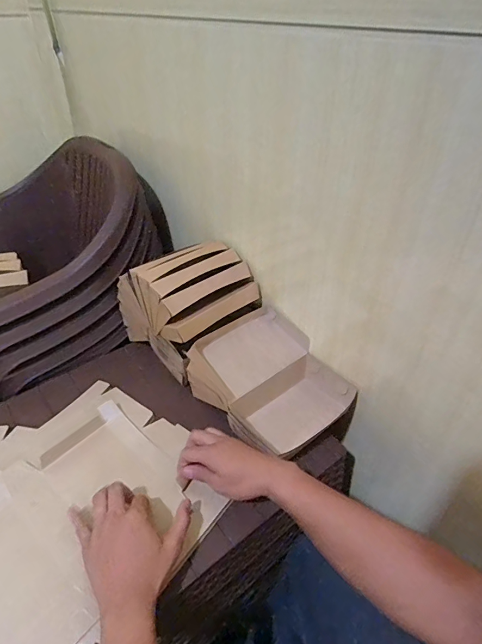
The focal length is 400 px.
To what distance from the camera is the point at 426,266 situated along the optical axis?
460mm

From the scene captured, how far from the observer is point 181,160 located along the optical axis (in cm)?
79.0

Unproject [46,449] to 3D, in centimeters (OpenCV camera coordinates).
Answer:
(-29.7, 19.5, 61.1)

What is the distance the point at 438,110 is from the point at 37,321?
27.66 inches

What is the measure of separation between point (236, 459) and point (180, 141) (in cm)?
59.2

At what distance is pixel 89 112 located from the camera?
40.09 inches

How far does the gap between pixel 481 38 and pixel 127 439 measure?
638 millimetres

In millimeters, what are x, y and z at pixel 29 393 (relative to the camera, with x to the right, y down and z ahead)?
(-390, 132, 740)

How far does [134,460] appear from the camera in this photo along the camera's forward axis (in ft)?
1.97

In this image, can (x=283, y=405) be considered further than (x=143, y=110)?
No

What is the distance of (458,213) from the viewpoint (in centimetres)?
41.4

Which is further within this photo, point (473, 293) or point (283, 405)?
point (283, 405)

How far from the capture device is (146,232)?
83.2cm

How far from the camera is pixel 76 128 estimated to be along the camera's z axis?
3.592 ft

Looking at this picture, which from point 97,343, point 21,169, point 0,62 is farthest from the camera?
point 21,169

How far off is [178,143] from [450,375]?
0.63 m

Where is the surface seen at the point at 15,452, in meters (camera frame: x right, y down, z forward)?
(-0.344, 0.199, 0.610)

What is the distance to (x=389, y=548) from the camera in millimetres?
417

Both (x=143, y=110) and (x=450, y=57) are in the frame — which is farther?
(x=143, y=110)

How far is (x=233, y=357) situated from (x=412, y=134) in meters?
0.41

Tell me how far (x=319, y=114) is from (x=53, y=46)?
2.927ft

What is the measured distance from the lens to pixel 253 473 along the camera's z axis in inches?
19.94

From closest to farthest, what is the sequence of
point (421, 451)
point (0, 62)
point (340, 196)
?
1. point (340, 196)
2. point (421, 451)
3. point (0, 62)
